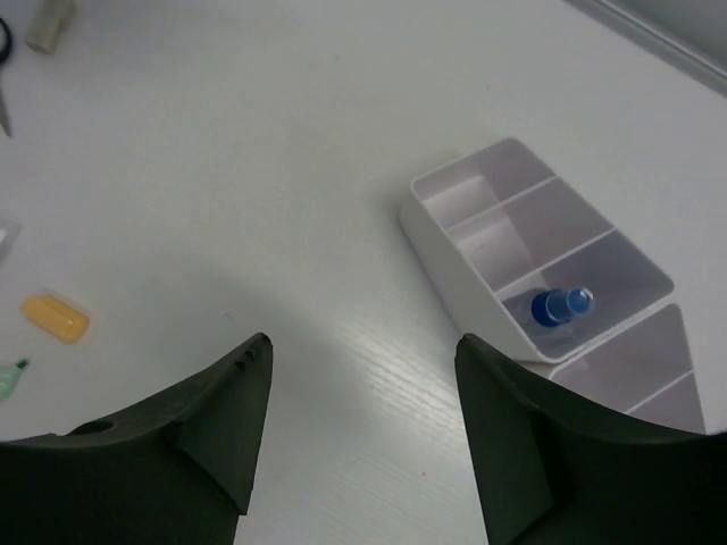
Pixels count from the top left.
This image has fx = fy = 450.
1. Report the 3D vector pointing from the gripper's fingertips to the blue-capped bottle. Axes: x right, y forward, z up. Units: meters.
(0.114, 0.109, 0.005)
